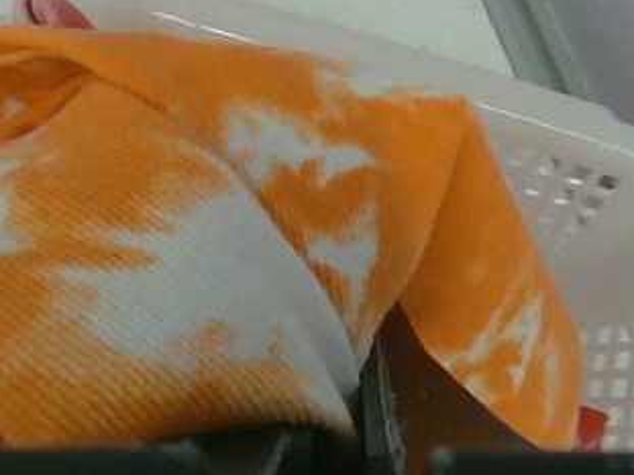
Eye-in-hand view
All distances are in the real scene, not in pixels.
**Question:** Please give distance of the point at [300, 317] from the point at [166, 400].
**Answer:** Just about 1.9 cm.

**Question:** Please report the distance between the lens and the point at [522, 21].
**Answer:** Roughly 42.6 cm.

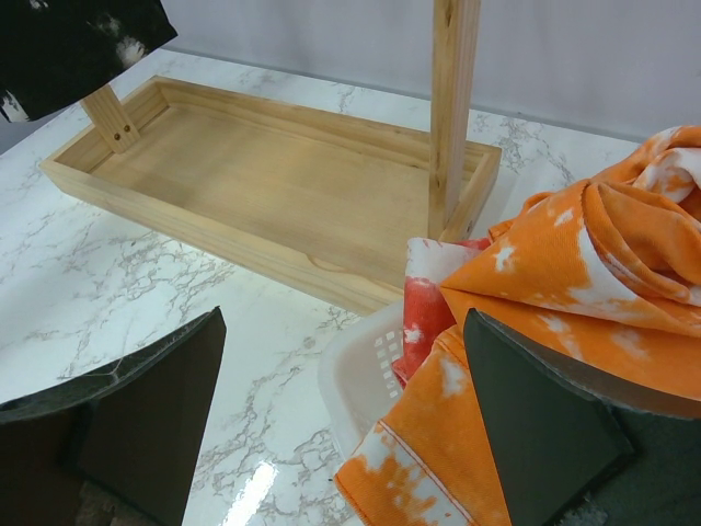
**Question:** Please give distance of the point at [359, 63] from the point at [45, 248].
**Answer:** Just about 54.0 cm.

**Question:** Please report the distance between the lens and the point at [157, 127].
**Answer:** Roughly 68.9 cm.

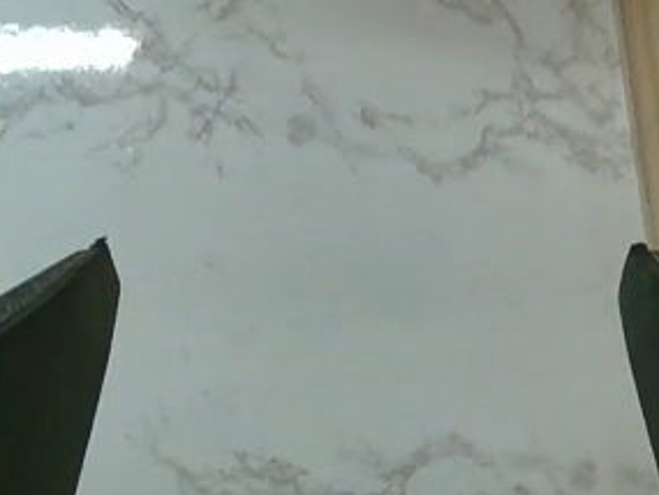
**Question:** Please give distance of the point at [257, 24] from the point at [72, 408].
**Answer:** Just about 26.9 cm.

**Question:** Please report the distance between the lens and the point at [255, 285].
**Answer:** Roughly 37.2 cm.

